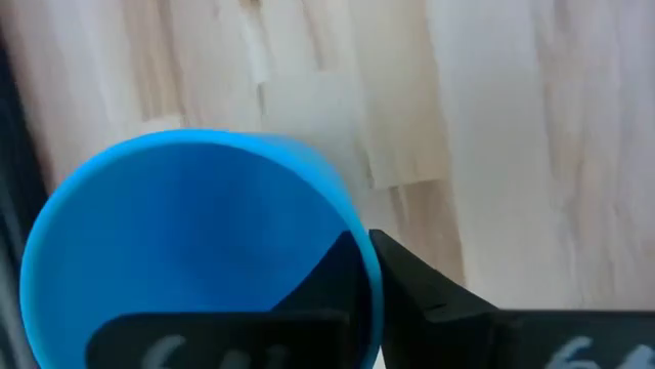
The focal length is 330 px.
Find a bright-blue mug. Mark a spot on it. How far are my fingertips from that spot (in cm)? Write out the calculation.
Where the fingertips would meet: at (361, 246), depth ~ 11.0 cm
Bright-blue mug: at (191, 223), depth ~ 13.3 cm
Forward = object depth - fingertip depth = 13.3 - 11.0 = 2.3 cm
Right of the fingertips ~ -6.6 cm
Down from the fingertips ~ -0.5 cm
Straight-line distance = sqrt(forward**2 + right**2 + down**2) = sqrt(2.3**2 + (-6.6)**2 + (-0.5)**2) = 7.0 cm
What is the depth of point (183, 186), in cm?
12.4
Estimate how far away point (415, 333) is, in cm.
6.2
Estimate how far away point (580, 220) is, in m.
0.153
